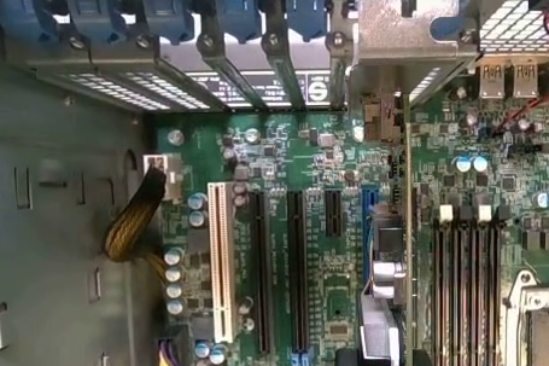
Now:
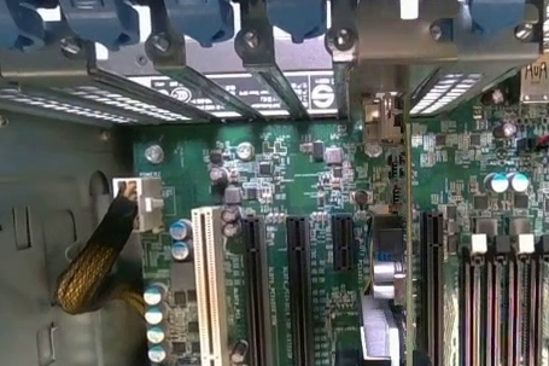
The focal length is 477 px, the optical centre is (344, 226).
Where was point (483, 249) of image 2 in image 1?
[449, 217]
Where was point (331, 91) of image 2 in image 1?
[324, 87]
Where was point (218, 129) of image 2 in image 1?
[230, 118]
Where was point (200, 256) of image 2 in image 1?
[214, 222]
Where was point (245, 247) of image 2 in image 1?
[252, 215]
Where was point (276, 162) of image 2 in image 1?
[278, 145]
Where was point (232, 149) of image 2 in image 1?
[241, 134]
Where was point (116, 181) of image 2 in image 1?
[146, 157]
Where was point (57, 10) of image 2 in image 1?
[134, 16]
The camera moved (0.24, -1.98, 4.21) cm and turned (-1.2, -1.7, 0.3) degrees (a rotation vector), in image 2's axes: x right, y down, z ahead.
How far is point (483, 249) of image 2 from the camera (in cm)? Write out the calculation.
Match in image 1: (449, 217)
Lens distortion: small
Without the rotation = (449, 217) rotated by (1.2, 1.7, -0.3) degrees = (464, 206)
Parallax in y = 206 - 249 = -43 px
Pixels from centre = 206 - 226 = -20 px
Depth = (focal length * move down - pixels from centre * move ahead) / parallax = (477 * (-1.98) - (-20) * 4.21) / (-43) = (-944.46 - (-84.2)) / (-43) = -860.26 / (-43) = 20.0 cm
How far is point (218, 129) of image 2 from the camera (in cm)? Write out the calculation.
Match in image 1: (230, 118)
Lens distortion: small
Without the rotation = (230, 118) rotated by (1.2, 1.7, -0.3) degrees = (244, 109)
Parallax in x = 244 - 218 = 26 px
Pixels from centre = 244 - 344 = -100 px
Depth = (focal length * move right - pixels from centre * move ahead) / parallax = (477 * 0.24 - (-100) * 4.21) / 26 = (114.48 - (-421)) / 26 = 535.48 / 26 = 20.6 cm
